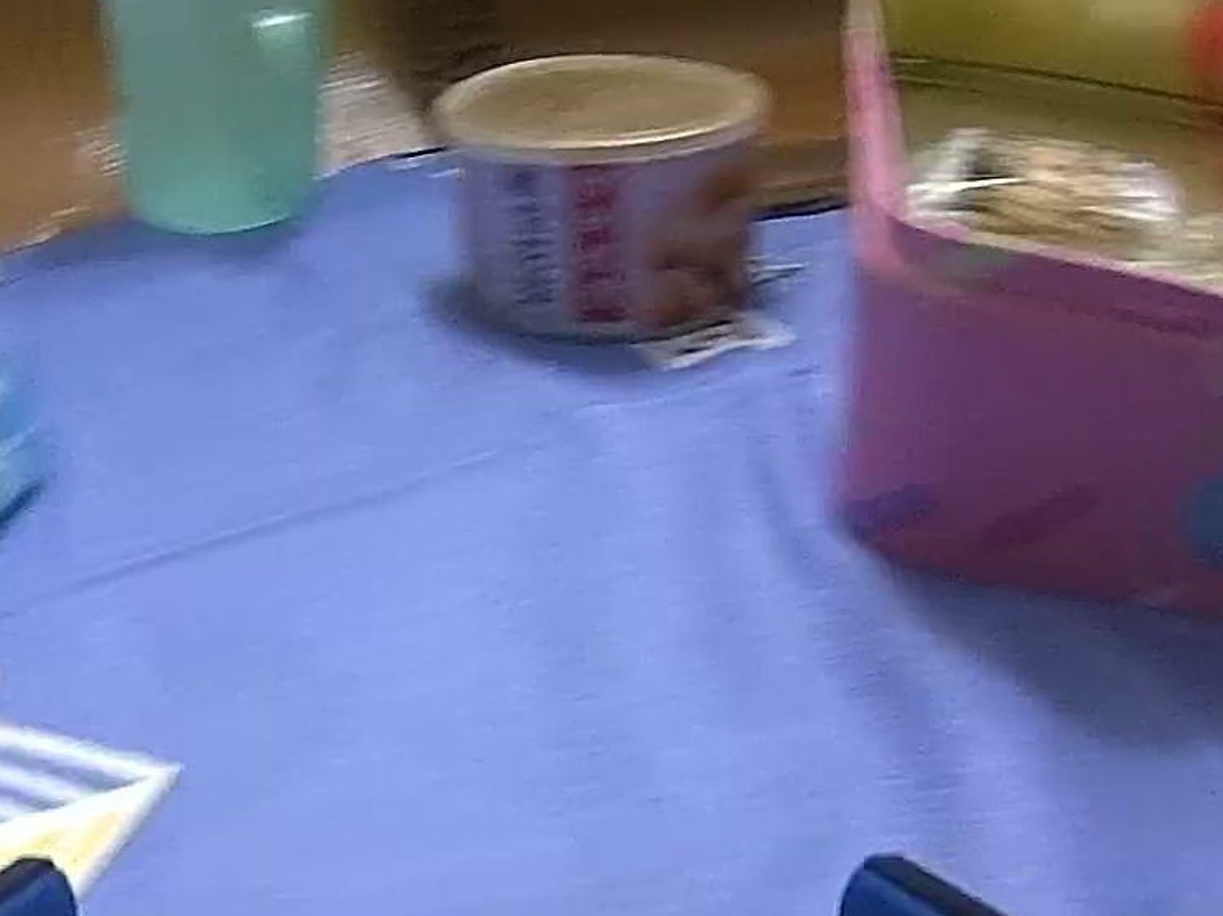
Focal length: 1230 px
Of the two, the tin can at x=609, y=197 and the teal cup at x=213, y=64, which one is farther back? Probably the teal cup.
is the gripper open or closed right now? it's open
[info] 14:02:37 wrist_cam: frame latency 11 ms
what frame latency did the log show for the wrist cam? the log shows a frame latency of 11 ms.
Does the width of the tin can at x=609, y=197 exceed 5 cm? Yes
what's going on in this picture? it's a blurry view of a table with a blue cloth, holding a round tub with a pale lid, a teal cup and a pink container with some wrapped stuff inside.
